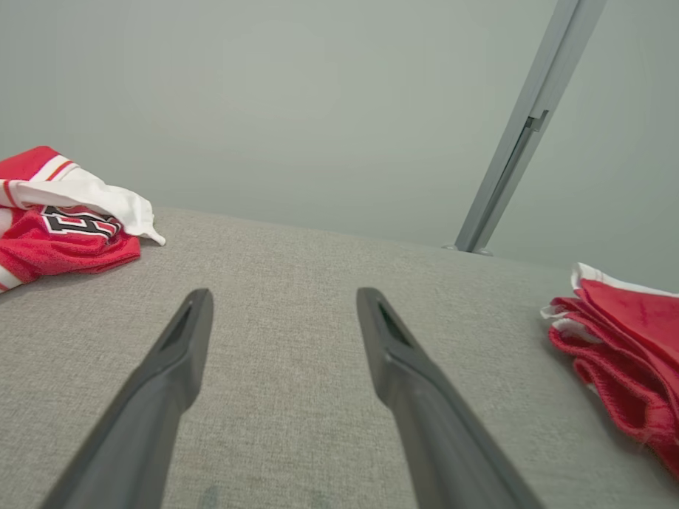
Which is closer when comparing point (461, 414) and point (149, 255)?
point (461, 414)

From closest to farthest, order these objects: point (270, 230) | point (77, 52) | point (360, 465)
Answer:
point (360, 465) < point (270, 230) < point (77, 52)

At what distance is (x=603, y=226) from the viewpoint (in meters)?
0.755

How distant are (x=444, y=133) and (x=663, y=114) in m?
0.359

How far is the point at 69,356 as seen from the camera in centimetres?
18.8

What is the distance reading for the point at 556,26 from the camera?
585 millimetres

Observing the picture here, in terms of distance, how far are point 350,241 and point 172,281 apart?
200 mm

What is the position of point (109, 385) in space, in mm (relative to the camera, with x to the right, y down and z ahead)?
(-123, 71, 178)

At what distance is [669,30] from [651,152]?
0.626 feet

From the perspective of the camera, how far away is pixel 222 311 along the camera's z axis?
0.247 m

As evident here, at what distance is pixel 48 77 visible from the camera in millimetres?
558

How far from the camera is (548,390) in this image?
24.4 cm

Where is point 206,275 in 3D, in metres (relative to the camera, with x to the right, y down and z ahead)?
(-0.106, 0.017, 0.282)

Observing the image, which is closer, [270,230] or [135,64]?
[270,230]

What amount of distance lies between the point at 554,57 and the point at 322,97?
1.191 feet

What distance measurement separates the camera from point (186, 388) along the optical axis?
0.239 ft

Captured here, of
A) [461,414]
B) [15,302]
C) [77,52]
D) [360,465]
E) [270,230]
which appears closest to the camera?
[461,414]

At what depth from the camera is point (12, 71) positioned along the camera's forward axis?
1.796ft

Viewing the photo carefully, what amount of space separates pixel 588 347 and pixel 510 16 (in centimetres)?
52.8

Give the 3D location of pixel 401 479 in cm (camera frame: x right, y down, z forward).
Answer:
(3.0, 10.8, 17.1)

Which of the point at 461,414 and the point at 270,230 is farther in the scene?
the point at 270,230

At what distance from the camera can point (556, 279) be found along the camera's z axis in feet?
1.357

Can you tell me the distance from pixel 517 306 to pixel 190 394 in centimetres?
32.0
